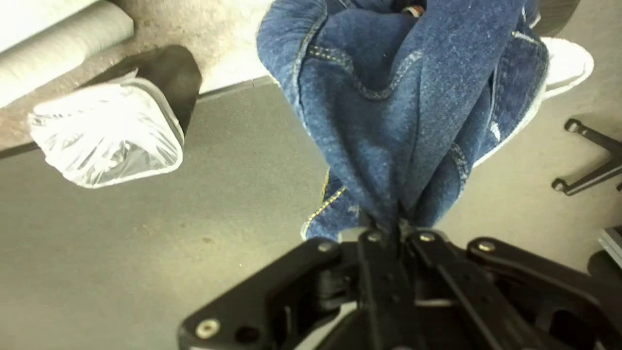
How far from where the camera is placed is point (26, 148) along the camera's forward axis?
5.515 ft

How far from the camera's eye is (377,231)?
0.13 metres

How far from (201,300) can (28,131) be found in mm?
1401

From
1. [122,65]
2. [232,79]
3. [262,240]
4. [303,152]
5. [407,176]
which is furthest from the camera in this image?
[262,240]

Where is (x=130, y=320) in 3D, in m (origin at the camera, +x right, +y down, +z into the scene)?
(-1.279, 1.020, 2.510)

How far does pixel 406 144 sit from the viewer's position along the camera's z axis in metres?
0.15

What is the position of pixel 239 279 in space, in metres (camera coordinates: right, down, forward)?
(-0.465, 0.660, 2.269)

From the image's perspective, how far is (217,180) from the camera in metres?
1.80

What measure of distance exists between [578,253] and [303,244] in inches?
105.67

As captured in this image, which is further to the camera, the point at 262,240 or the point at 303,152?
the point at 262,240

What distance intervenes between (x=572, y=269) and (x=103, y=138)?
4.067 feet

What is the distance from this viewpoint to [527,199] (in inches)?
75.88

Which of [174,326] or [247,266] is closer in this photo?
[247,266]

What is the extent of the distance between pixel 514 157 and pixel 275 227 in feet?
4.23

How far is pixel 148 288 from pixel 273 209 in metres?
1.08

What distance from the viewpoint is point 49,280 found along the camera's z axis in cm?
223.3

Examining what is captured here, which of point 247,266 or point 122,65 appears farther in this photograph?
point 247,266

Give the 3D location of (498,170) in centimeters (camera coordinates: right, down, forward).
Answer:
(94.4, -2.4, 180.5)

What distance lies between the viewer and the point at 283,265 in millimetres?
110

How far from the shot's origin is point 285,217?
77.30 inches

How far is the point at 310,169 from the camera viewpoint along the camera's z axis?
1770 mm

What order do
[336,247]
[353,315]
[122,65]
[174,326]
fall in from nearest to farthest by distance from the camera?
1. [353,315]
2. [336,247]
3. [122,65]
4. [174,326]

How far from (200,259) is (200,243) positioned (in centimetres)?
13.9
